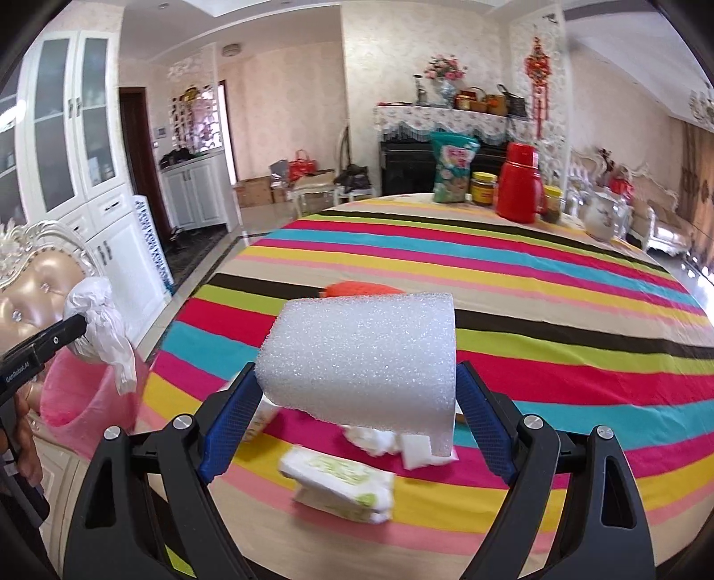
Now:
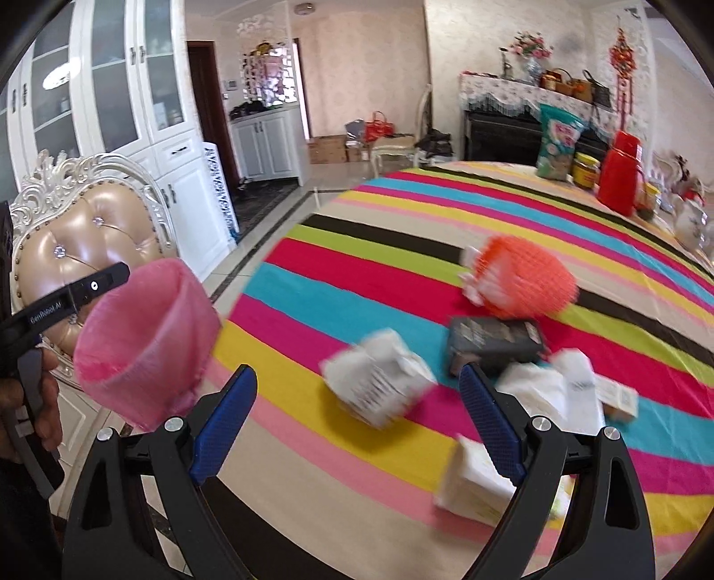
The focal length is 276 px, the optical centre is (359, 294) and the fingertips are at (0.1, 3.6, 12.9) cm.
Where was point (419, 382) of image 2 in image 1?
[264, 406]
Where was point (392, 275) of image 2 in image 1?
[267, 322]
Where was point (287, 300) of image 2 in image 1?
[189, 351]
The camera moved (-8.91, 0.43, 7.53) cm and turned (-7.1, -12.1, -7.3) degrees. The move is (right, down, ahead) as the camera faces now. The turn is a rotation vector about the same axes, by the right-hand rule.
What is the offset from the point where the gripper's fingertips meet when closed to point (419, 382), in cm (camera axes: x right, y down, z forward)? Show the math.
Match in image 1: (264, 406)
Lens distortion: too large to triangulate
Estimated depth ≈ 17.3 cm
Right of the camera ≈ 4.0 cm
Down from the camera ≈ 5.8 cm
Offset = (right, down, depth) - fingertips = (4.0, 5.8, 17.3) - (0.1, 3.6, 12.9) = (3.9, 2.2, 4.4) cm
Between the fingers? no
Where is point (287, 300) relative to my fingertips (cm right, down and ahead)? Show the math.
Match in image 1: (189, 351)
Lens distortion: too large to triangulate
Estimated depth ≈ 31.5 cm
Right of the camera ≈ -8.4 cm
Down from the camera ≈ 0.7 cm
Offset = (right, down, depth) - fingertips = (-8.4, 0.7, 31.5) - (0.1, 3.6, 12.9) = (-8.5, -2.9, 18.6) cm
Between the fingers? no
